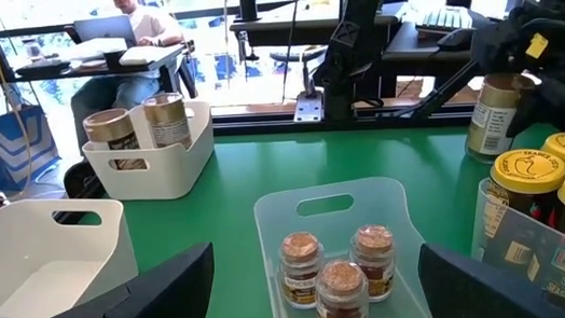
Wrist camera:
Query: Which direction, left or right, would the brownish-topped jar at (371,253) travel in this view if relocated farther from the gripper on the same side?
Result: right
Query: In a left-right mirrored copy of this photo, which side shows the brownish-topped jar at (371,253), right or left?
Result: left
